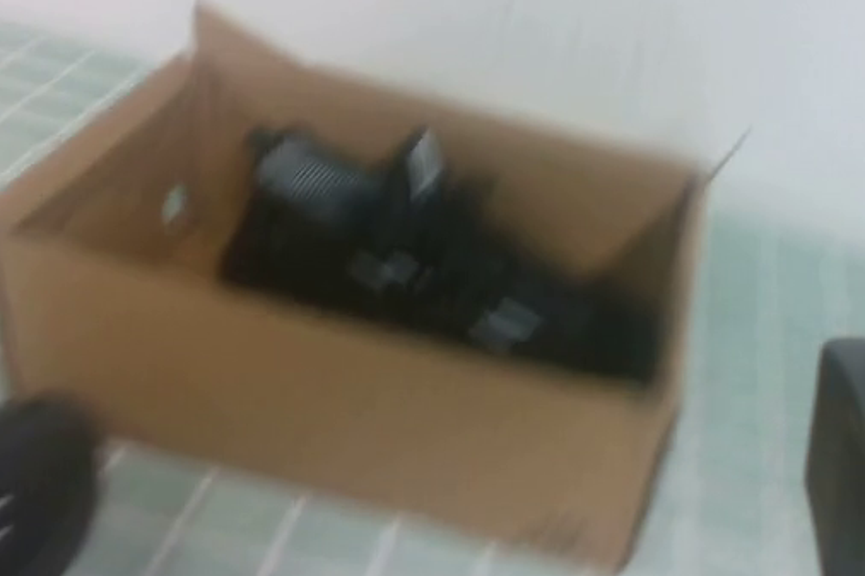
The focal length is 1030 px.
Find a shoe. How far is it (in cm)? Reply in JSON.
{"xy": [388, 243], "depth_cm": 56.9}
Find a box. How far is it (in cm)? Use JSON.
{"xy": [168, 380], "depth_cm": 48.6}
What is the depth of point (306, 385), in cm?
46.3
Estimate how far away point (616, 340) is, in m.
0.58
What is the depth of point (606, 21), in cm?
76.3
